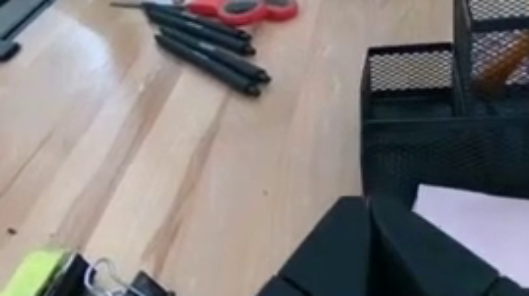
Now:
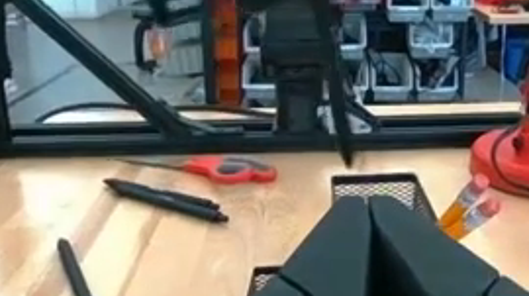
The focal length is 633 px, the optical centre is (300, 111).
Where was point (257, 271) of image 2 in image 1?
[370, 55]
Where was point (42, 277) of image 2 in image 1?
[157, 67]
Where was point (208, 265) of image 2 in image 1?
[319, 51]
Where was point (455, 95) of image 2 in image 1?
out of view
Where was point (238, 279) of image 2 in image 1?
[350, 63]
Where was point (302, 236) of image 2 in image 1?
[416, 20]
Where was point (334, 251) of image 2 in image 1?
on the gripper
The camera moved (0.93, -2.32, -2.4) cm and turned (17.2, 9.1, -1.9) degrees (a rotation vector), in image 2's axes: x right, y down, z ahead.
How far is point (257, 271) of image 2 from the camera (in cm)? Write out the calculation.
Same point in image 1: (370, 55)
Lens distortion: small
Corrected for the turn = (370, 55) rotated by (-17.2, -9.1, 1.9) degrees = (267, 248)
Parallax in y = 248 - 271 = -23 px
Pixels from centre = 248 - 111 = 137 px
Depth = (focal length × move down - pixels from centre × move ahead) / parallax = (633 × (-2.32) - 137 × (-2.4)) / (-23) = (-1468.56 - (-328.8)) / (-23) = -1139.76 / (-23) = 49.6 cm
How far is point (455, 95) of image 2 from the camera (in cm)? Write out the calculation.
Same point in image 1: out of view, so can't triangulate
Estimated depth ≈ 235.4 cm
